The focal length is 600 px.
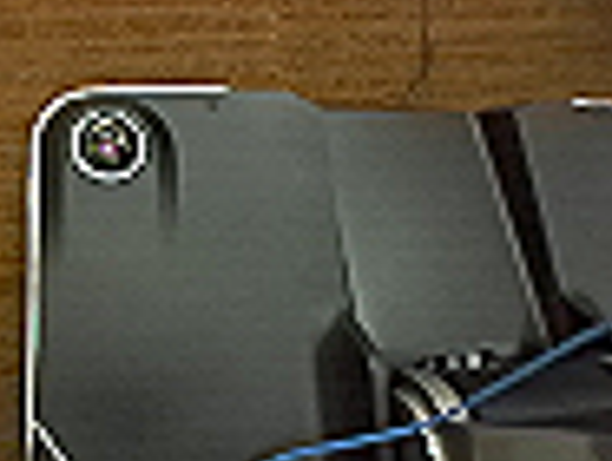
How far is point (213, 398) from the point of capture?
0.408 metres

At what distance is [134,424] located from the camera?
1.282 feet

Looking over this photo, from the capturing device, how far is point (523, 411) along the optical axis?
359mm

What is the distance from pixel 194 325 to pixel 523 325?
294mm

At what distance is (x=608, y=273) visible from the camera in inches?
21.45

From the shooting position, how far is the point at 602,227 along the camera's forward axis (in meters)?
0.560

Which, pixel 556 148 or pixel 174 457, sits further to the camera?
pixel 556 148

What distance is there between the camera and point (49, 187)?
16.69 inches

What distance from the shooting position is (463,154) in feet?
1.925

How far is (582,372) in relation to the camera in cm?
40.7

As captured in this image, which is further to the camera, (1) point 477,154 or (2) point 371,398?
(1) point 477,154

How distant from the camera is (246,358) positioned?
1.386 feet

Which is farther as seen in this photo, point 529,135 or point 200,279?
point 529,135

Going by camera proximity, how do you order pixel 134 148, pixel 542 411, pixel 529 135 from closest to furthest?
pixel 542 411 < pixel 134 148 < pixel 529 135

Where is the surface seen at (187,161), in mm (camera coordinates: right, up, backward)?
(-92, 53, -462)

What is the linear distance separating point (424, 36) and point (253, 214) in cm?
53.6

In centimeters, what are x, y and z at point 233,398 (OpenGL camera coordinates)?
(-5.1, -11.7, -41.0)

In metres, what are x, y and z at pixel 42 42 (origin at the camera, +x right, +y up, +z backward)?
(-0.325, 0.231, -0.738)

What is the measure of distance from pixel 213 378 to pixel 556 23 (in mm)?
820

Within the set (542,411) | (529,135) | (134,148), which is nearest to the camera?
(542,411)

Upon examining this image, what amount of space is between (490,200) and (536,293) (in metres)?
0.096

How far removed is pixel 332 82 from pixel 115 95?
0.249 metres

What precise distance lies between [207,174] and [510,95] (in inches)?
15.05
